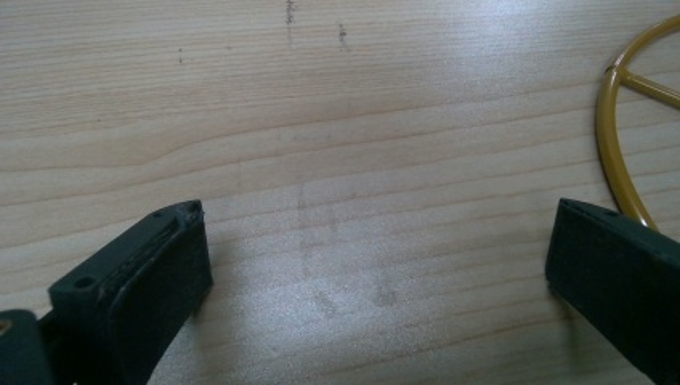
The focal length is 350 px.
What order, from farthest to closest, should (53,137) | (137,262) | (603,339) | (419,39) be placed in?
(419,39)
(53,137)
(603,339)
(137,262)

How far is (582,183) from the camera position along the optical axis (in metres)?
0.12

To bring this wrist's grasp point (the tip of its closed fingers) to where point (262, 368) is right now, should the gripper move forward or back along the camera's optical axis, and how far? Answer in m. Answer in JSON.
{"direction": "back", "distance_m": 0.020}

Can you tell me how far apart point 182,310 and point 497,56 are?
0.14 meters

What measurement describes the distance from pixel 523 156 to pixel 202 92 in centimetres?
12.0

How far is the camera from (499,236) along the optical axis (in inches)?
4.31

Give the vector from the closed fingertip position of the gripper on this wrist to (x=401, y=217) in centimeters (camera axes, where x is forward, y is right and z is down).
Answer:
(-0.1, 1.0, 0.0)

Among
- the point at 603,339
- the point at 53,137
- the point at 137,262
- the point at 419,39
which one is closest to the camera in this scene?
the point at 137,262

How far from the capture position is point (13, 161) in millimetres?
119

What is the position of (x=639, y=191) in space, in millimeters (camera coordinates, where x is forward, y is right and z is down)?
(116, 100, 0)

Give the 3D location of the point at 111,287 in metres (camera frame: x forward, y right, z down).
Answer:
(0.055, -0.037, 0.015)

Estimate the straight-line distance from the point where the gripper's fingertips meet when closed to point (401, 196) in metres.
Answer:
0.01

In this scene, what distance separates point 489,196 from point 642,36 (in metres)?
0.10

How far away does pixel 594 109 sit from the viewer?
0.428 ft

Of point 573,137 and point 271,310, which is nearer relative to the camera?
point 271,310

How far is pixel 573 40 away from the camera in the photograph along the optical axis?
14.4cm

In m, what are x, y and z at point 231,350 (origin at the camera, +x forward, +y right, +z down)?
(0.095, -0.030, 0.043)

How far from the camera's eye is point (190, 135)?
124 millimetres

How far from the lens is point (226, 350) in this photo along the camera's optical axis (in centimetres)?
9.5

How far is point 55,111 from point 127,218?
5.7 centimetres

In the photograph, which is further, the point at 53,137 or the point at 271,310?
the point at 53,137

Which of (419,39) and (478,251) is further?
(419,39)

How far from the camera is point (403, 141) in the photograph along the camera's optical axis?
124mm

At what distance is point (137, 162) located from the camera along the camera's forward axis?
11.9cm

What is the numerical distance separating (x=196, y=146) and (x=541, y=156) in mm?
121

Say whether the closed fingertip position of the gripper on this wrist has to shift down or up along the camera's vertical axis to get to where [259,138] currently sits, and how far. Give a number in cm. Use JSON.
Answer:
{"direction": "up", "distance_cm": 2.7}

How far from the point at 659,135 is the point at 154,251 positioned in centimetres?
16.5
